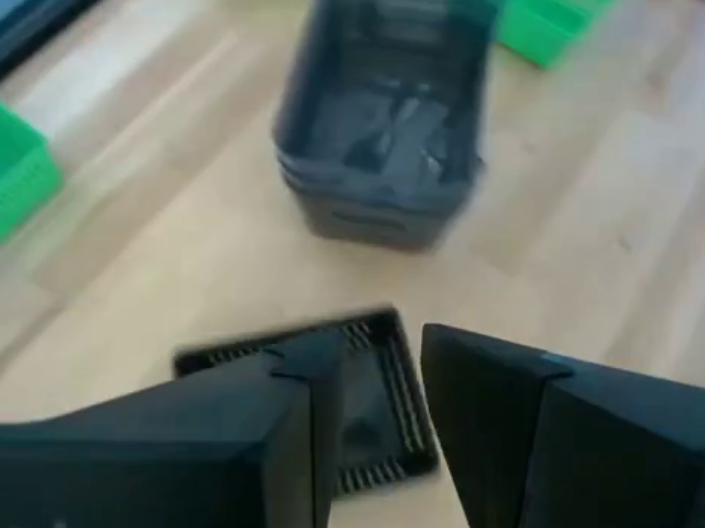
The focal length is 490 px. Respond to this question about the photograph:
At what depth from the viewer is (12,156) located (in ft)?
1.418

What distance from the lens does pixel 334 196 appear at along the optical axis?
334 millimetres

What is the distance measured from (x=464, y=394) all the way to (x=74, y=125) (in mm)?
484

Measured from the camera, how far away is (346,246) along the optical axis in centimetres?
41.2

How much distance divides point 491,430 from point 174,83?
485 mm

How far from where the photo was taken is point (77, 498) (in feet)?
0.120

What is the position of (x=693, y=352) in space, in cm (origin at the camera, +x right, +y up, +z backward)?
(26.6, -6.9, -38.7)

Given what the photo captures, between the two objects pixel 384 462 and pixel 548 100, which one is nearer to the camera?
pixel 384 462

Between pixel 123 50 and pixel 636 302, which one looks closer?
pixel 636 302

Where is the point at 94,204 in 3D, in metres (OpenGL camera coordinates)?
(-0.226, 0.052, -0.418)

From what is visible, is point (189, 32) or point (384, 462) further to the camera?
point (189, 32)

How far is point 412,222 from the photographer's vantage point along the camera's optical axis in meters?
0.353

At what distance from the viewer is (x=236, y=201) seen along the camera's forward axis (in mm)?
424

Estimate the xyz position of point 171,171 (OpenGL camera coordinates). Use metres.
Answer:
(-0.163, 0.083, -0.434)

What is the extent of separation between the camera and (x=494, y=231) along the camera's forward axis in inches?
16.62

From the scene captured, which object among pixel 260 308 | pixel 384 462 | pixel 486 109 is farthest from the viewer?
pixel 486 109

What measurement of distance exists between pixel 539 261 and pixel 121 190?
36.6 centimetres

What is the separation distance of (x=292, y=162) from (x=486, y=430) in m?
0.270

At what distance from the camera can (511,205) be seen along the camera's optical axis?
1.415 ft

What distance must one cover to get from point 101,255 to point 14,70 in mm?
236

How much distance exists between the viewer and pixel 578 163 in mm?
450

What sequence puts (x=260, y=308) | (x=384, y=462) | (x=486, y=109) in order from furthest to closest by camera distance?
(x=486, y=109) > (x=260, y=308) > (x=384, y=462)

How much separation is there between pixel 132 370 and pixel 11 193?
0.177 meters
